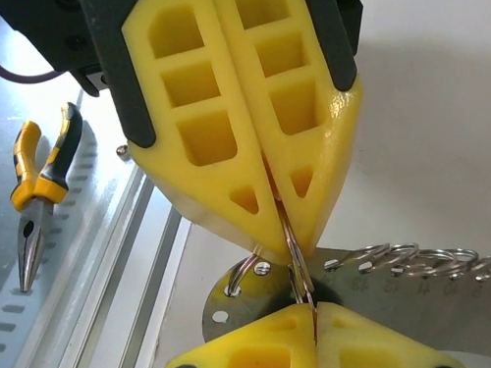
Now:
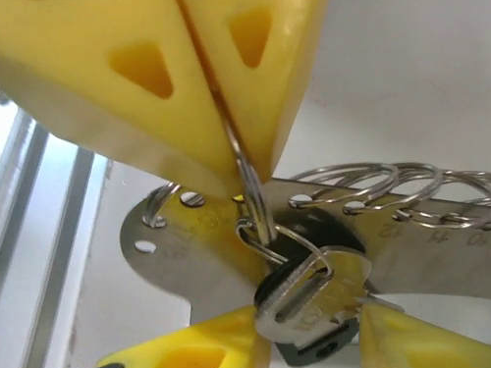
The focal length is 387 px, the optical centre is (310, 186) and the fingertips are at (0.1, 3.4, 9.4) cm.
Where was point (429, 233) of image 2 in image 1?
[417, 285]
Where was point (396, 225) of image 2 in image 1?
[394, 280]
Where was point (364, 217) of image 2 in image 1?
[373, 275]
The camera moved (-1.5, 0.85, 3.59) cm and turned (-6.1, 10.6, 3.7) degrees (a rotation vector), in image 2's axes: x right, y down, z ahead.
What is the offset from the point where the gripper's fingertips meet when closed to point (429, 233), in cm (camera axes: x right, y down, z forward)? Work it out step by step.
Same point in image 1: (417, 285)
Lens distortion: small
With the camera's turn undone = (417, 285) rotated by (6.1, -10.6, -3.7) degrees = (346, 235)
Disparity in x = 346 - 429 = -83 px
Pixels from centre = 346 - 310 = 36 px
Depth = (focal length * move right - pixels from centre * move ahead) / disparity = (387 * (-1.5) - 36 * 3.59) / (-83) = (-580.5 - 129.24) / (-83) = -709.74 / (-83) = 8.6 cm
Right of the camera = (x - centre x) * depth / focal length = (429 - 310) * 8.6 / 387 = 2.6 cm
Down from the camera = (y - centre y) * depth / focal length = (233 - 186) * 8.6 / 387 = 1.0 cm
From the fingertips = (right, down, depth) - fingertips = (2.6, 1.0, 8.6) - (0.1, 3.4, 9.4) = (2.5, -2.4, -0.8) cm
Between the fingers? no
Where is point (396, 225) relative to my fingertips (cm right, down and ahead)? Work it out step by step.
Same point in image 1: (394, 280)
Lens distortion: small
With the camera's turn undone = (394, 280) rotated by (6.1, -10.6, -3.7) degrees = (325, 232)
Disparity in x = 325 - 396 = -71 px
Pixels from centre = 325 - 310 = 15 px
Depth = (focal length * move right - pixels from centre * move ahead) / disparity = (387 * (-1.5) - 15 * 3.59) / (-71) = (-580.5 - 53.85) / (-71) = -634.35 / (-71) = 8.9 cm
Right of the camera = (x - centre x) * depth / focal length = (396 - 310) * 8.9 / 387 = 2.0 cm
Down from the camera = (y - centre y) * depth / focal length = (225 - 186) * 8.9 / 387 = 0.9 cm
From the fingertips = (right, down, depth) - fingertips = (2.0, 0.9, 8.9) - (0.1, 3.4, 9.4) = (1.9, -2.5, -0.5) cm
Between the fingers? no
